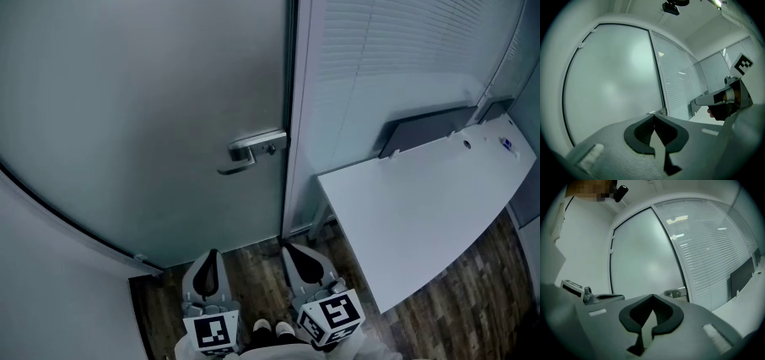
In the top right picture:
> Say which is more distant from the camera: pixel [614, 112] or the handle seen at [658, 112].
the handle seen at [658, 112]
> Please tell me the depth of pixel [701, 90] as seen from the camera.
1080mm
> Can you tell how far pixel [639, 69] is from the camera?
431mm
> Identify the one closer to the camera: pixel [605, 105] or pixel [665, 87].
pixel [605, 105]
> What's the range from the camera to pixel [614, 60]?
332mm
> Tell me the distance from the viewpoint to pixel [616, 70].
334mm
